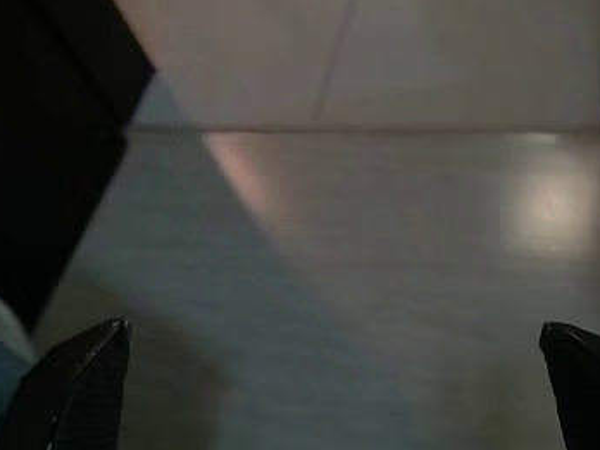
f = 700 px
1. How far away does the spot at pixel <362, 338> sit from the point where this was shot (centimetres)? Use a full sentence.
In this image, the depth of the spot at pixel <362, 338> is roughly 89.9 centimetres.
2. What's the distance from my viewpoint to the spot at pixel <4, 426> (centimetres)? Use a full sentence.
The distance between the lens and the spot at pixel <4, 426> is 7.9 centimetres.
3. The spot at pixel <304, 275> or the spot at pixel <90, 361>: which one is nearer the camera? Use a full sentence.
Of the spot at pixel <304, 275> and the spot at pixel <90, 361>, the lower depth value goes to the spot at pixel <90, 361>.
